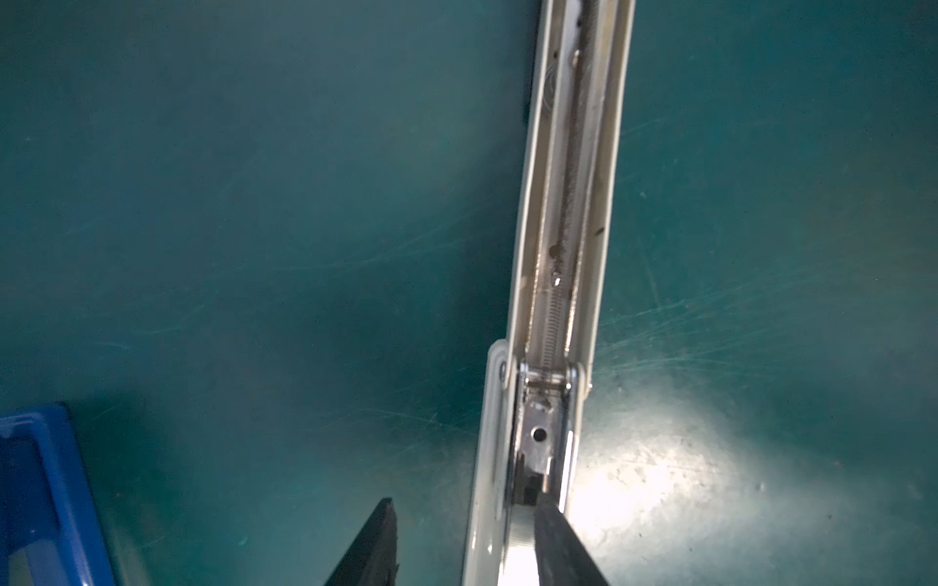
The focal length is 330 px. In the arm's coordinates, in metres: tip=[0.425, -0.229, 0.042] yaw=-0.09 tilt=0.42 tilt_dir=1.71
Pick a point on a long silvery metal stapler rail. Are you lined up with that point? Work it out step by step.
Long silvery metal stapler rail: pixel (548, 345)
Spot straight below the gripper: (468, 449)
Gap right in the picture ≈ 0.025 m
Gap up in the picture ≈ 0.041 m
Picture right, in the arm's axes = (cos(yaw), sin(yaw)) = (cos(-0.09), sin(-0.09)) = (0.996, -0.090)
Picture up, in the arm's axes = (-sin(yaw), cos(yaw)) = (0.090, 0.996)
Move = gap right × picture right + gap up × picture up = 0.025 × (0.996, -0.090) + 0.041 × (0.090, 0.996) = (0.029, 0.039) m
Target = tip + move = (0.425, -0.229) + (0.029, 0.039) = (0.454, -0.190) m
Length of the move = √(0.029² + 0.039²) = 0.049 m
Lined up (within 0.02 m)? 0.049 ≥ 0.02, so no
